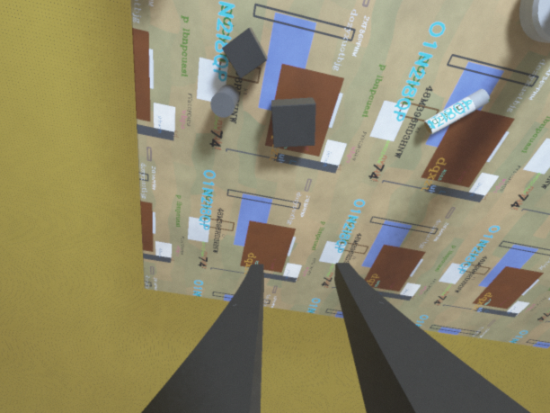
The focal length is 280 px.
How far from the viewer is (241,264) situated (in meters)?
0.48

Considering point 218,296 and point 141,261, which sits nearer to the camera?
point 218,296

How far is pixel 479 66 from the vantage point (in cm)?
32.0

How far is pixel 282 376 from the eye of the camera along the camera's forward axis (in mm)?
2401

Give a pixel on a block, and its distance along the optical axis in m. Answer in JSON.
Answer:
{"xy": [293, 122], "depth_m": 0.319}

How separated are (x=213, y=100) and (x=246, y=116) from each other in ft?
0.21

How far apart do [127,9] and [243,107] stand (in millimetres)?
1046

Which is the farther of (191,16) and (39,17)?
(39,17)

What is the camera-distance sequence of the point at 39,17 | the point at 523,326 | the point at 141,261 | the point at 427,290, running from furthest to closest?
the point at 141,261
the point at 39,17
the point at 523,326
the point at 427,290

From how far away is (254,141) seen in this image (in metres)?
0.36

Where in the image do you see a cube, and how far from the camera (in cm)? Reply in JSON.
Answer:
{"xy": [244, 52], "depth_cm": 28.2}

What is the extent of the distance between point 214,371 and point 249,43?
29.1 cm

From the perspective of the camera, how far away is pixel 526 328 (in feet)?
1.88

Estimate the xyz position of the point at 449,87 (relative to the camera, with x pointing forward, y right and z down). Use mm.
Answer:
(331, 202, -137)

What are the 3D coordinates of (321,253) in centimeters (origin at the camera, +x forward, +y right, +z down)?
(46.6, 7.6, 7.7)

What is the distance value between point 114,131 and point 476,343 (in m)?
2.76

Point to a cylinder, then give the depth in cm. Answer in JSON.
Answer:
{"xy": [225, 101], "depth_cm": 29.1}

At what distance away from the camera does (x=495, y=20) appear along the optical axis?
29.7 centimetres

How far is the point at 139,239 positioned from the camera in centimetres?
160.6

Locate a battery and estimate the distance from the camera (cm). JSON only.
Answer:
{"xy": [456, 111], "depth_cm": 32.9}

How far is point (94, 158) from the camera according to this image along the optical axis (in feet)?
4.40
